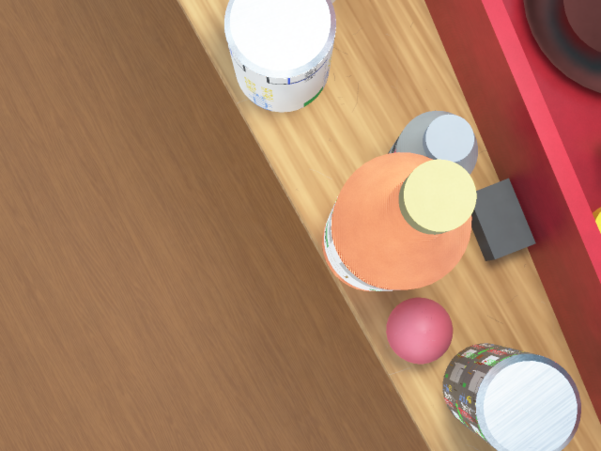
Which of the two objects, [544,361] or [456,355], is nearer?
[544,361]

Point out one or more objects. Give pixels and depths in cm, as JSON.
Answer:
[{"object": "can", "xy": [513, 397], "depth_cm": 51.0}, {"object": "bottle", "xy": [399, 223], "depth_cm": 37.4}]

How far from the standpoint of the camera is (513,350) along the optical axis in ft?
1.783

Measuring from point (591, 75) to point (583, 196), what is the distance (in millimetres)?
155

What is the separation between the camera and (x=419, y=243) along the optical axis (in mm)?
402

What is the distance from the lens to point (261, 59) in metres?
0.538

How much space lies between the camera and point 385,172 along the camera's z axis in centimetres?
42.8

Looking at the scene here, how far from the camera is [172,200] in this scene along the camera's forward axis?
139.8cm

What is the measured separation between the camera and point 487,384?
20.11 inches

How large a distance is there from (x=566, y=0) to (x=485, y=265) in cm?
21.9

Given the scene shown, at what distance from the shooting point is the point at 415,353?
0.590 m

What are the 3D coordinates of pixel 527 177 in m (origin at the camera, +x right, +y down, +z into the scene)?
(0.159, -0.034, 0.577)

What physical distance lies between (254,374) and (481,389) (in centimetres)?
89.4

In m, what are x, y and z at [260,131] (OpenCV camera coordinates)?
(-0.031, -0.074, 0.646)

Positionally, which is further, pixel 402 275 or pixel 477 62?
pixel 477 62

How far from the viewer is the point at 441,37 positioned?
0.648 meters

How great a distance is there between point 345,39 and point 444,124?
0.574 ft

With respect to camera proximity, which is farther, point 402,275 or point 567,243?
point 567,243
